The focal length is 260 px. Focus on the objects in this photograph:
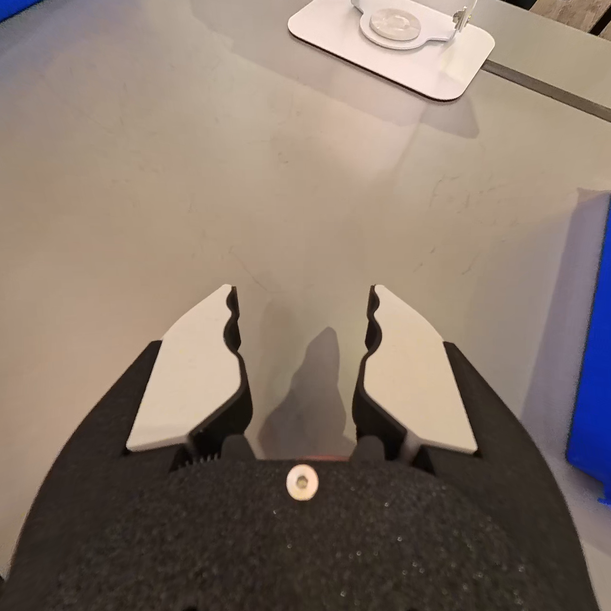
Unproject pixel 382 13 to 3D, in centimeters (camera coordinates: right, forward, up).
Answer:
(9.4, 31.3, 35.7)

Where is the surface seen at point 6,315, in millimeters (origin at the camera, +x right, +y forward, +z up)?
(-200, 171, -7)

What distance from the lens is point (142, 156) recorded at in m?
0.227

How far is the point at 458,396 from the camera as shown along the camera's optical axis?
0.070 m

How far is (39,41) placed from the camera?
273 millimetres

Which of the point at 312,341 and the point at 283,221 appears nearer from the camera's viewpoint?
the point at 312,341

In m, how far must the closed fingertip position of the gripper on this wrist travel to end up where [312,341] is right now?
0.050

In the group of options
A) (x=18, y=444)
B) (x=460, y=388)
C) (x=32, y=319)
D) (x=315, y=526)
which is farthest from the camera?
(x=32, y=319)

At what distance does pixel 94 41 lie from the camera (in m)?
0.279

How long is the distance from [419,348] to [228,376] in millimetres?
62

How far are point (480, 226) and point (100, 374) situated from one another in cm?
31.0

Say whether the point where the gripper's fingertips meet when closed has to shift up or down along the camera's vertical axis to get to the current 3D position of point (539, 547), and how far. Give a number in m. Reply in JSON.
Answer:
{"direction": "down", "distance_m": 0.052}

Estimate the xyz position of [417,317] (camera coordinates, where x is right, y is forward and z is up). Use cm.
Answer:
(4.4, 10.1, -0.5)

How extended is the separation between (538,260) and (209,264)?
0.268m

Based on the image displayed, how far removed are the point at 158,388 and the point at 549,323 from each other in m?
0.257

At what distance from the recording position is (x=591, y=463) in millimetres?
145

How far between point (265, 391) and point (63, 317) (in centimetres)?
14.6

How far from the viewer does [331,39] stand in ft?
0.992

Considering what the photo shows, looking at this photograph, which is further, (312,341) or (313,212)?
(313,212)

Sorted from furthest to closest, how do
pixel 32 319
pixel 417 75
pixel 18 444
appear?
pixel 417 75 > pixel 32 319 > pixel 18 444

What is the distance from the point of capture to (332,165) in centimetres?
23.7

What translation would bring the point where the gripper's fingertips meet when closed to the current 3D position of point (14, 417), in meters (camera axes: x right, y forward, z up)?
(-0.170, 0.007, -0.075)

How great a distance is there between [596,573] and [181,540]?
0.765 feet

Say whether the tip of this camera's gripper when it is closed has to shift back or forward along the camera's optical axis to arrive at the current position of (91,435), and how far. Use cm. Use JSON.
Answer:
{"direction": "back", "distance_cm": 8.3}

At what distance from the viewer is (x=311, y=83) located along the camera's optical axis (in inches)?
10.93

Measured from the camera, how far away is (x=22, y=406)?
15.3cm

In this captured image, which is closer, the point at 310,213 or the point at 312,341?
the point at 312,341
